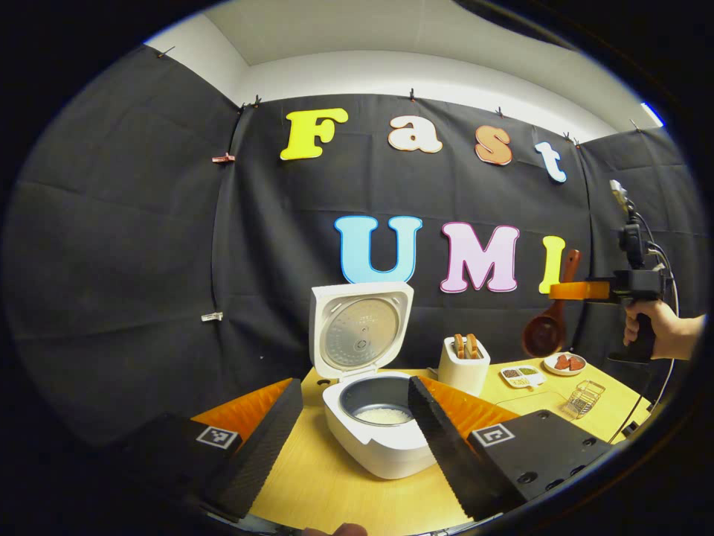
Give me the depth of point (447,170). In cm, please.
85.6 cm

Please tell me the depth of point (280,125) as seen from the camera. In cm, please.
85.4 cm

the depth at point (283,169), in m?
0.860 m

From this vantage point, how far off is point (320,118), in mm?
859 mm

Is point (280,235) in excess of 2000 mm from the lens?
no

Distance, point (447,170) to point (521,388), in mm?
972 mm

